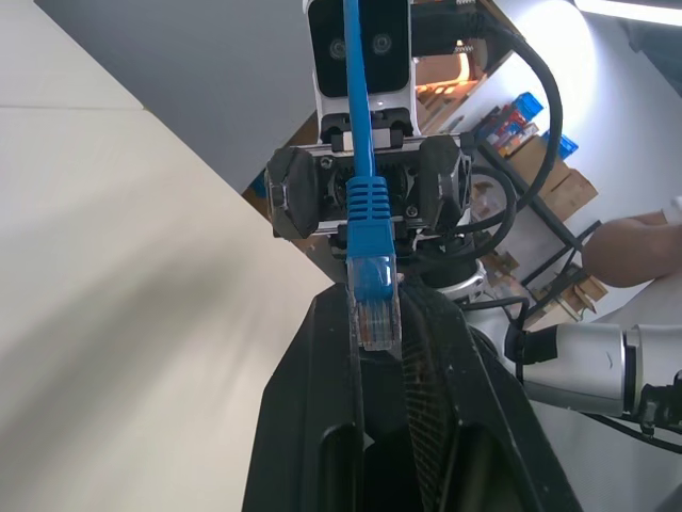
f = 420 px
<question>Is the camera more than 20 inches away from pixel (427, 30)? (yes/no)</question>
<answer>no</answer>
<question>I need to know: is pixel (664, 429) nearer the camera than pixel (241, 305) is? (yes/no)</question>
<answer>yes</answer>
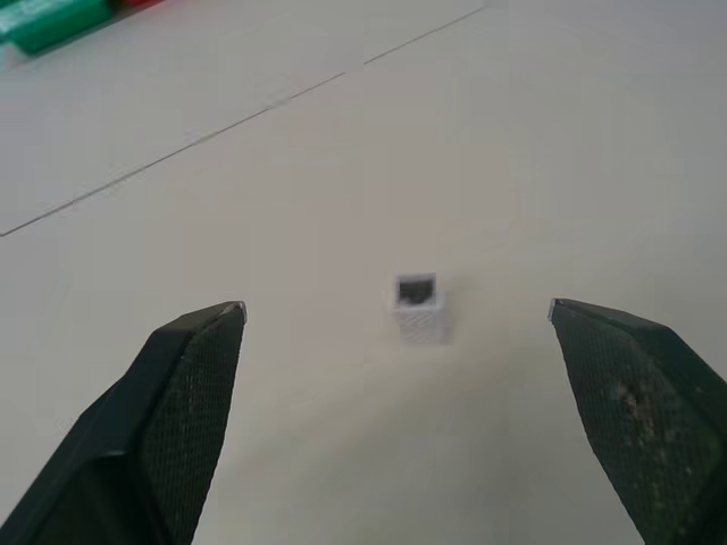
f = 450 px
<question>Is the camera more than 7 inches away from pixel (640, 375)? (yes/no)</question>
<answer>no</answer>
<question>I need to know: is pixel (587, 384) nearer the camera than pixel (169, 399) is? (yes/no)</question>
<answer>no</answer>
